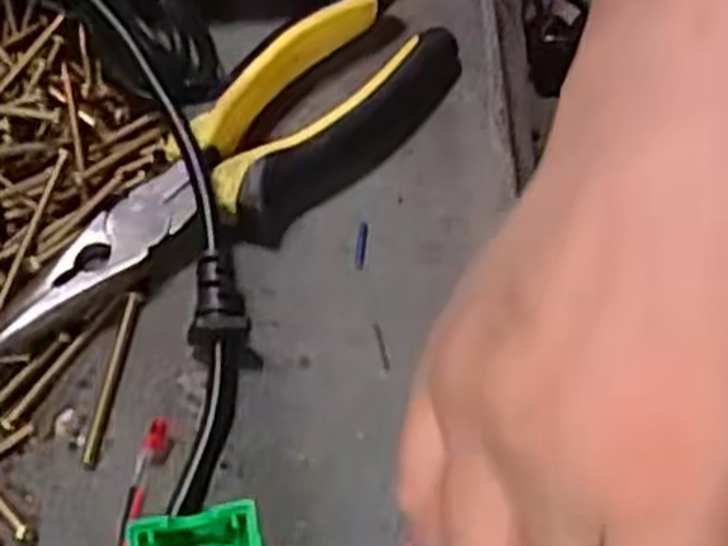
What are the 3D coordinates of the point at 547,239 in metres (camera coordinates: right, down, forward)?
(0.038, -0.007, 0.208)

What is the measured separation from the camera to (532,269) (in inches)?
8.09

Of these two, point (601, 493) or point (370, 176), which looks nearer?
point (601, 493)

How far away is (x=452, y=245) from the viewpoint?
331 mm

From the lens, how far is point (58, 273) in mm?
312

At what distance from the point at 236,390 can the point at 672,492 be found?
155mm

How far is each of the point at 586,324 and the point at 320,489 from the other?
125 millimetres

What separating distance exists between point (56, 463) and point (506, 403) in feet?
0.515

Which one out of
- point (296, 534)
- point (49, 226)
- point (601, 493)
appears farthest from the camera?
point (49, 226)

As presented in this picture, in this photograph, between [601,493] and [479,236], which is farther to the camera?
[479,236]

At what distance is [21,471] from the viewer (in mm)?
294

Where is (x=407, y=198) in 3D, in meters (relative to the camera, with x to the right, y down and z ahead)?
(0.014, -0.025, 0.338)

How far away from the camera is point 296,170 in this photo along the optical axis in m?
0.330

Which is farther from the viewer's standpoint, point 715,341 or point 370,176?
point 370,176

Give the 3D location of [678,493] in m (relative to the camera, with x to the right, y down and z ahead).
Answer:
(0.054, 0.038, 0.174)

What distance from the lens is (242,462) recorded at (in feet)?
0.949

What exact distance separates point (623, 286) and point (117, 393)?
0.171 meters

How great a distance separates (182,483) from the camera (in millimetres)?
286

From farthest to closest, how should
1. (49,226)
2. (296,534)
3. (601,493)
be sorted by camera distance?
(49,226) > (296,534) > (601,493)

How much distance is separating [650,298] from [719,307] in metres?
0.012

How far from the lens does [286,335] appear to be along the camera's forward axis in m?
0.316

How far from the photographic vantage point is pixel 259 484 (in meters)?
0.287

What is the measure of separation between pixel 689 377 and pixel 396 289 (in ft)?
0.513
